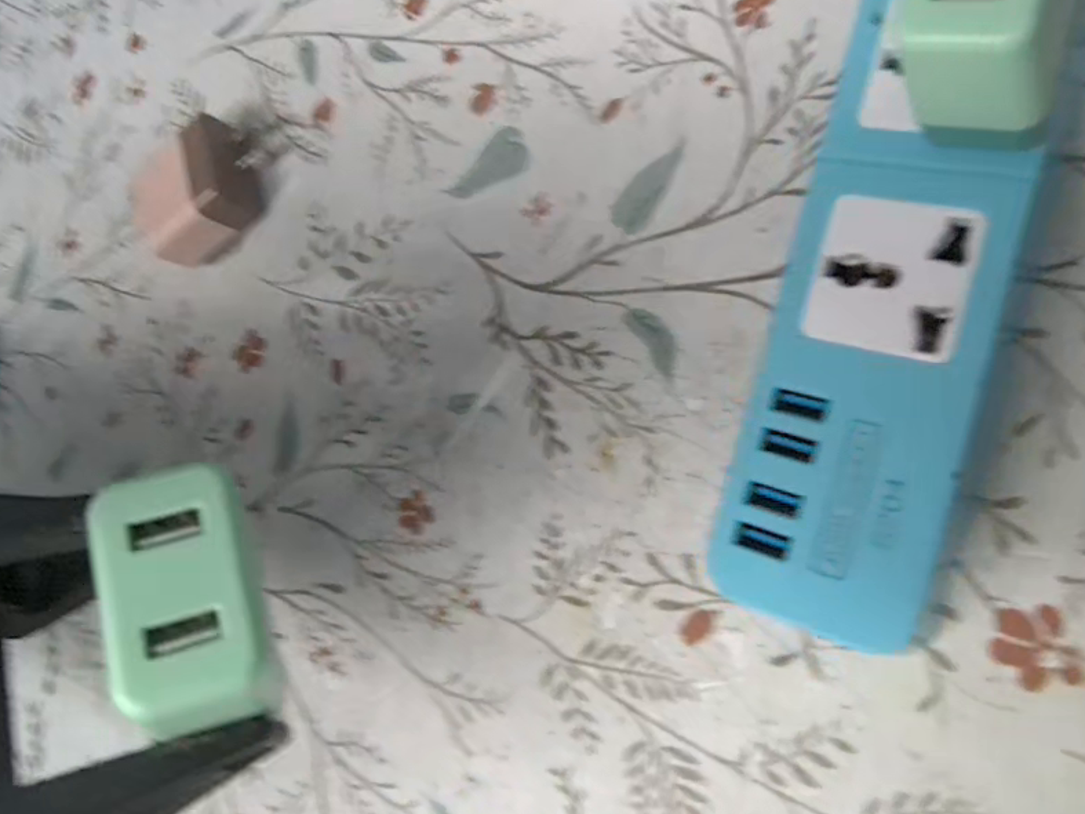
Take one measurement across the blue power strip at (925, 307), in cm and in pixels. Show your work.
Actual size ≈ 4.9 cm
Edges: (788, 269), (1003, 329)
Apparent size = √((1003 - 788)² + (329 - 269)²) = 223 px
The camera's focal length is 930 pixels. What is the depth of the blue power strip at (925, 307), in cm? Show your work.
Depth = focal length × actual size / apparent size = 930 × 4.9 / 223 = 20.4 cm
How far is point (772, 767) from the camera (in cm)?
23.5
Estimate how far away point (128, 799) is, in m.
0.165
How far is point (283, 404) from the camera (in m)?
0.351
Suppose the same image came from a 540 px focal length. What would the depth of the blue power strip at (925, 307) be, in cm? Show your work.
Depth = focal length × actual size / apparent size = 540 × 4.9 / 223 = 11.9 cm
